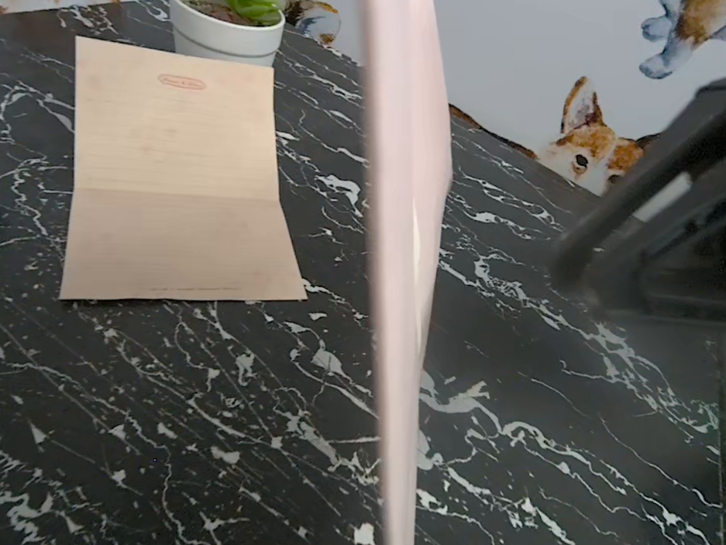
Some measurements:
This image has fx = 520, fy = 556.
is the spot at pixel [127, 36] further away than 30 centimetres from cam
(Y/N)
Y
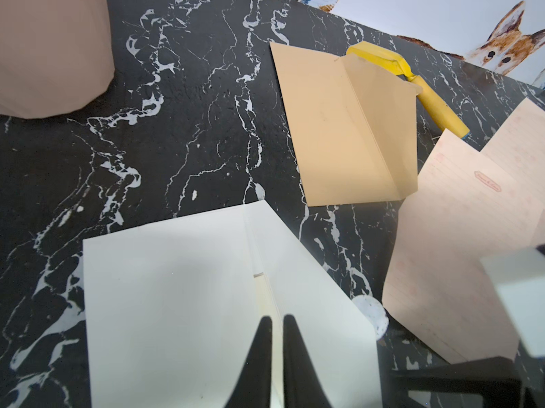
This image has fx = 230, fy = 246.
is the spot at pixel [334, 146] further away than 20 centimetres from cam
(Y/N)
Y
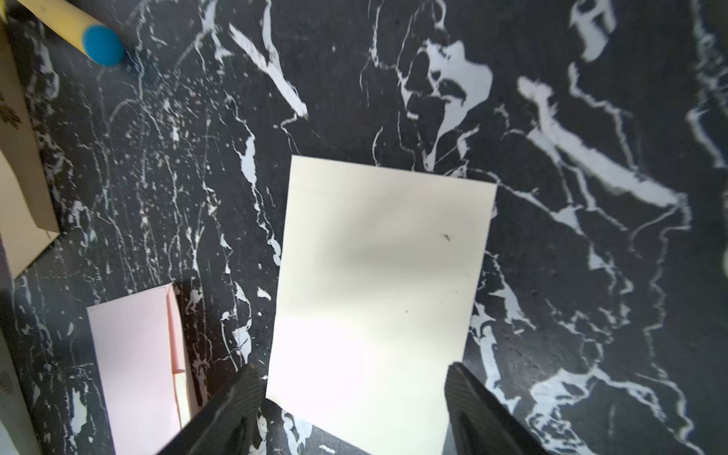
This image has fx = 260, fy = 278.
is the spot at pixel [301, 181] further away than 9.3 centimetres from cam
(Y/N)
Y
